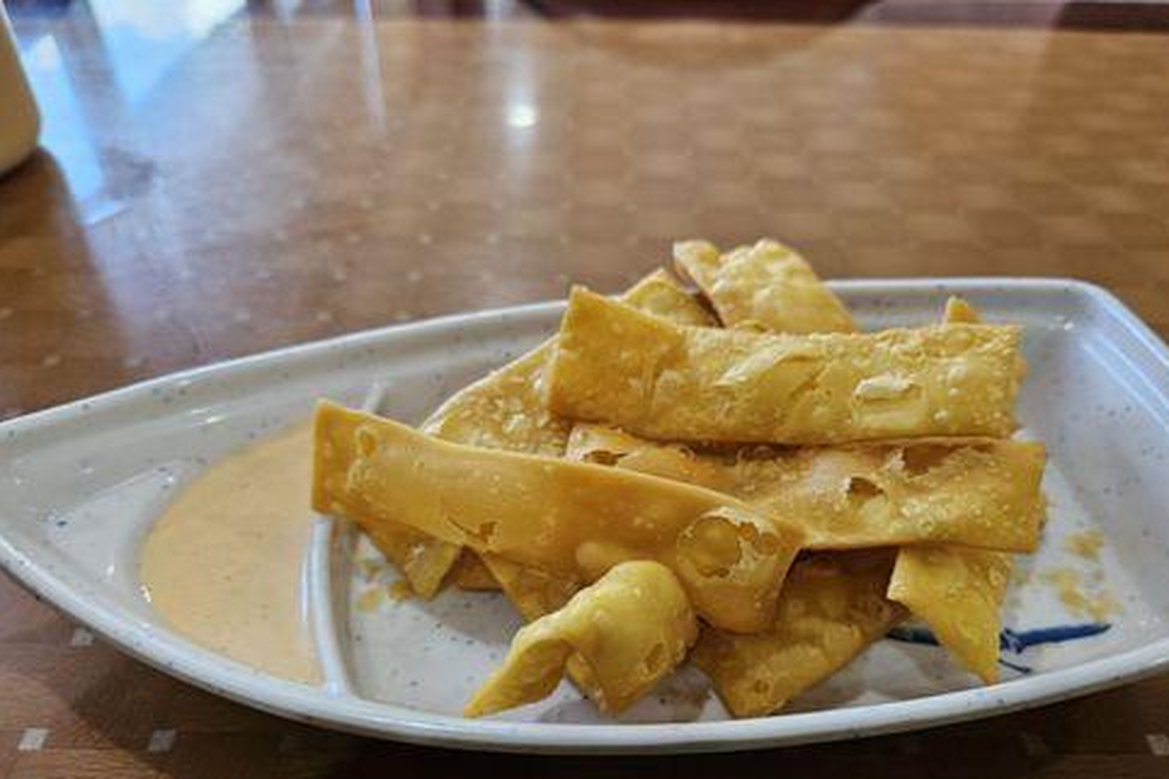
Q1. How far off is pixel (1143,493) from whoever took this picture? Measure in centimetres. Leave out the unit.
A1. 31.4

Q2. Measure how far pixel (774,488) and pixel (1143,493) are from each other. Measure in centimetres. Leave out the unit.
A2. 8.8

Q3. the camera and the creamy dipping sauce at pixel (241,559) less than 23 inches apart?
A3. Yes.

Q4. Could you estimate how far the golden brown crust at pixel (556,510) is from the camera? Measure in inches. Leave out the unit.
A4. 10.7

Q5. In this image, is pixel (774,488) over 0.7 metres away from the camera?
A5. No.

